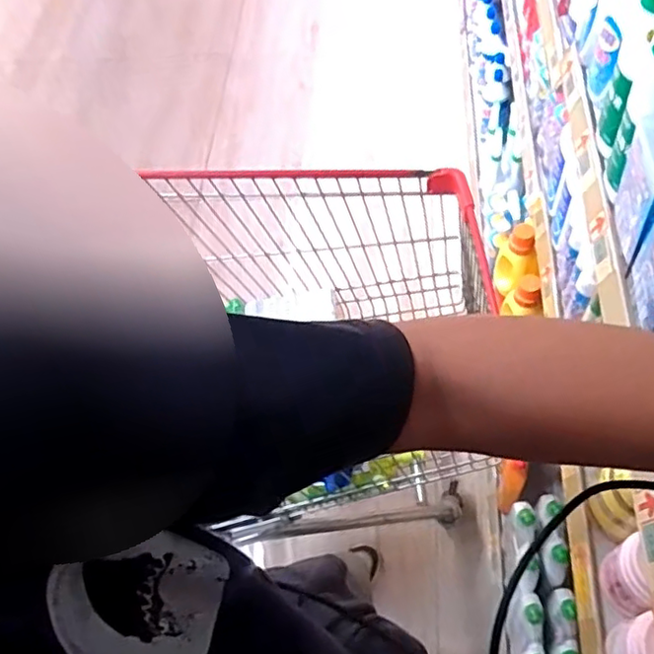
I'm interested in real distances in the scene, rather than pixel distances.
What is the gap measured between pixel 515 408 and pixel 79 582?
0.652 ft

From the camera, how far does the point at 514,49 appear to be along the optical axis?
166.9 centimetres

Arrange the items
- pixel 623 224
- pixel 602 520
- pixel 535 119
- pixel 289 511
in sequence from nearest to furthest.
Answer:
pixel 623 224, pixel 602 520, pixel 289 511, pixel 535 119

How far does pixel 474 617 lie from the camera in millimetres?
1293

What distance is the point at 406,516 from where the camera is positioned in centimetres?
125.3

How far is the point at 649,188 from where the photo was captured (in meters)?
0.683

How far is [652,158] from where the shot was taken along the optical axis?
68.5 centimetres

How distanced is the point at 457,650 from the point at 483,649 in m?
0.062

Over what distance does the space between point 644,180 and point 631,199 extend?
0.040m

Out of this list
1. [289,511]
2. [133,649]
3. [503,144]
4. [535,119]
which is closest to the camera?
[133,649]

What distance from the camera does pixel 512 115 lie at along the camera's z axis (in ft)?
5.316

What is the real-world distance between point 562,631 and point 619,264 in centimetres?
62.9

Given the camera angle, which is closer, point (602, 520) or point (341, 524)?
point (602, 520)

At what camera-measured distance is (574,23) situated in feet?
3.596

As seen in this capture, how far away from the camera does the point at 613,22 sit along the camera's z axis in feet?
2.824

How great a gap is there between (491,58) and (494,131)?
0.280 m

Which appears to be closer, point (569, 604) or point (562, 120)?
point (569, 604)

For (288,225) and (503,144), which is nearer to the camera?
(288,225)

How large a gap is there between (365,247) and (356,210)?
8.6 cm

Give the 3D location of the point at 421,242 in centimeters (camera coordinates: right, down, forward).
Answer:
(16.4, -14.3, 106.2)

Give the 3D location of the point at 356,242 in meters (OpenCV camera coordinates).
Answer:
(0.054, -0.142, 1.070)

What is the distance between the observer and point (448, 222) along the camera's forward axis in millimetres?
1033

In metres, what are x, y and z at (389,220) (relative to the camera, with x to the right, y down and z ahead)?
(0.105, -0.172, 1.030)
